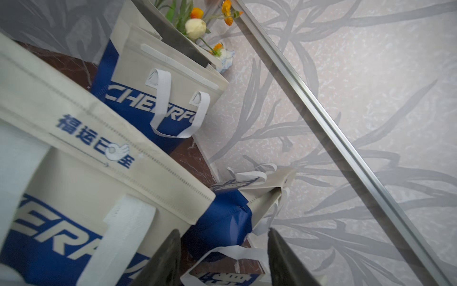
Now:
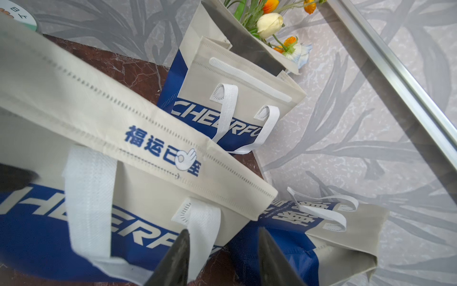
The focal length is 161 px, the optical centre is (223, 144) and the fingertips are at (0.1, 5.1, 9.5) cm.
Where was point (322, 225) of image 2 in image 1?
[251, 184]
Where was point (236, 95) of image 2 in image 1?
[170, 81]
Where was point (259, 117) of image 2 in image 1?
[194, 103]
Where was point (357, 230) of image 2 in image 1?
[273, 180]
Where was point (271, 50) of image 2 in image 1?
[199, 48]
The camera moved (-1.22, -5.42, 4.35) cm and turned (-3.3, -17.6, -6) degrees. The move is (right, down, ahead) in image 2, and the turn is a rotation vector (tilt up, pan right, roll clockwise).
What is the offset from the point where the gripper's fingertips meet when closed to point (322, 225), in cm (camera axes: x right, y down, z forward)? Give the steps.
Match in image 1: (251, 184)
Lens distortion: small
Corrected for the turn = (251, 184) rotated by (3.3, 17.6, 6) degrees = (301, 184)
Disparity in y = 184 - 225 = -41 px
Pixels from centre = 184 - 144 = 40 px
Depth = (focal length × move down - pixels from centre × move ahead) / disparity = (161 × (-5.42) - 40 × 4.35) / (-41) = (-872.62 - 174) / (-41) = -1046.62 / (-41) = 25.5 cm
Right of the camera ≈ 15.9 cm
Down from the camera ≈ 12.1 cm
From the fingertips = (right, down, depth) - fingertips = (15.9, 12.1, 25.5) - (0.1, 5.1, 9.5) = (15.8, 7.0, 16.0) cm
If I closed now, would that point be between the fingertips? no
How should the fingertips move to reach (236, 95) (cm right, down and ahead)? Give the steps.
Match in image 1: (170, 81)
Lens distortion: small
Corrected for the turn = (170, 81) rotated by (3.3, 17.6, 6) degrees = (228, 71)
Disparity in y = 71 - 95 = -24 px
Pixels from centre = 71 - 144 = -73 px
Depth = (focal length × move down - pixels from centre × move ahead) / disparity = (161 × (-5.42) - (-73) × 4.35) / (-24) = (-872.62 - (-317.55)) / (-24) = -555.07 / (-24) = 23.1 cm
Right of the camera ≈ 2.0 cm
Down from the camera ≈ -6.5 cm
From the fingertips = (right, down, depth) - fingertips = (2.0, -6.5, 23.1) - (0.1, 5.1, 9.5) = (1.9, -11.6, 13.6) cm
If I closed now, would that point be between the fingertips? no
